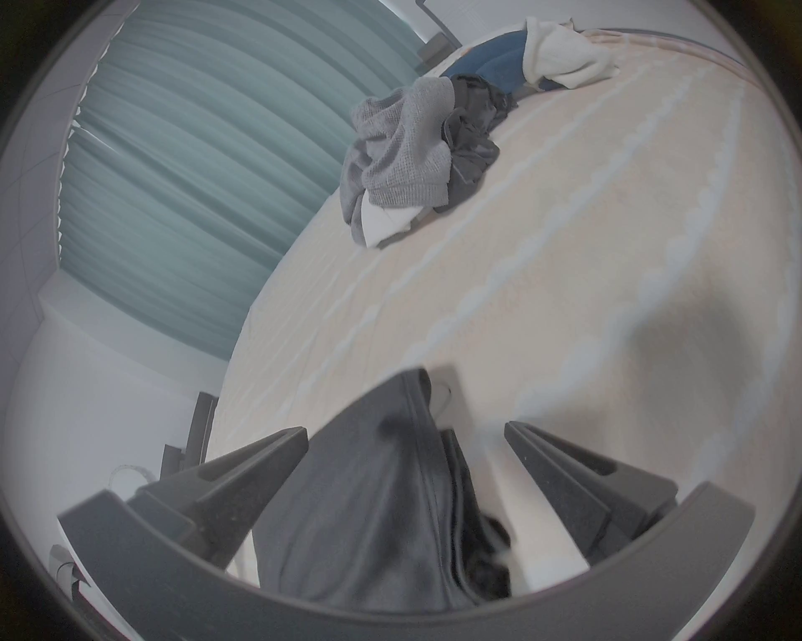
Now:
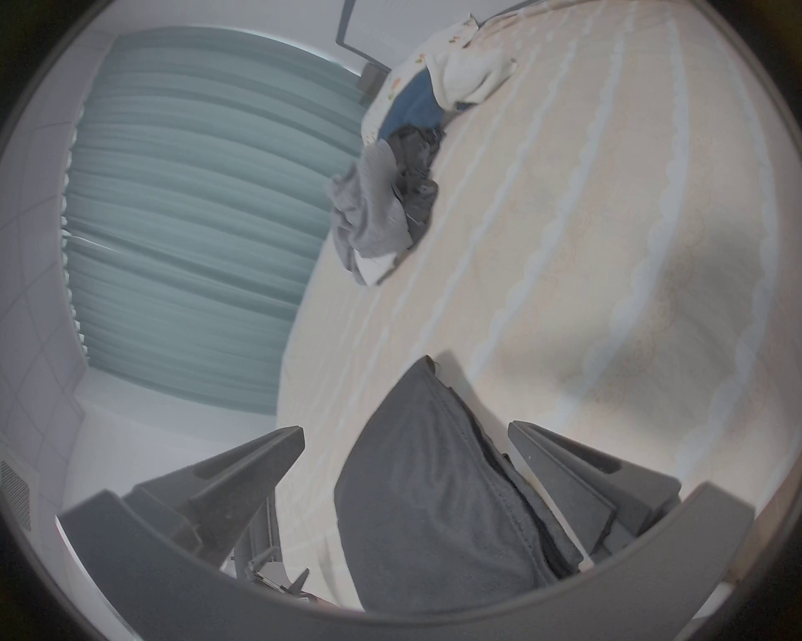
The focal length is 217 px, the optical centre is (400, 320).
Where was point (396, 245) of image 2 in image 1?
[426, 197]
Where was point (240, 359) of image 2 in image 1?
[210, 296]
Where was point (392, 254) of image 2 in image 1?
[415, 210]
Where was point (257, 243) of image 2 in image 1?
[261, 179]
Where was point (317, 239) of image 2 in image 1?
[325, 193]
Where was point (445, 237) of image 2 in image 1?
[501, 206]
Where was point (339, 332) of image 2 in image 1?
[315, 295]
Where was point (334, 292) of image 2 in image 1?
[324, 249]
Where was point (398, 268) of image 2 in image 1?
[415, 232]
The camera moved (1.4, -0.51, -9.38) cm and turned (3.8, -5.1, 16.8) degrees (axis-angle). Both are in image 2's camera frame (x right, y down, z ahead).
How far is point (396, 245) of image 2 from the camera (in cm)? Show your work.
In image 1: (426, 197)
Lens distortion: too large to triangulate
Depth ≈ 28.6 cm
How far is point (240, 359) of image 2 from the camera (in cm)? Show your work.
In image 1: (210, 296)
Lens distortion: too large to triangulate
Depth ≈ 173.5 cm
